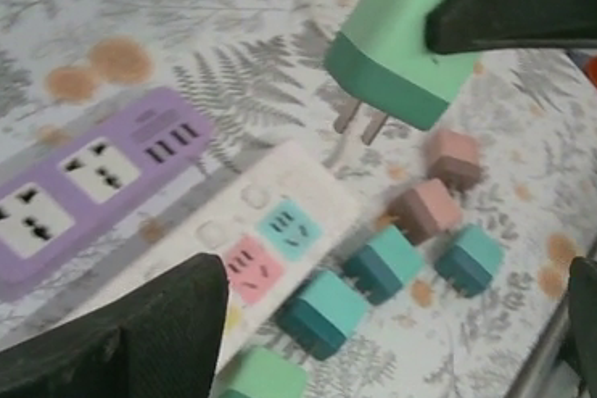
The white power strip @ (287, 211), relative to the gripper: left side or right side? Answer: left
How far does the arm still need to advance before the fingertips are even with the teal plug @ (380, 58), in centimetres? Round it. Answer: 8
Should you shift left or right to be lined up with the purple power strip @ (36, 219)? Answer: left
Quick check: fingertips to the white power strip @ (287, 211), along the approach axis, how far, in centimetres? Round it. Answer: 18
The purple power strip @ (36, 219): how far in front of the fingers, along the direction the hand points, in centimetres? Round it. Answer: 12
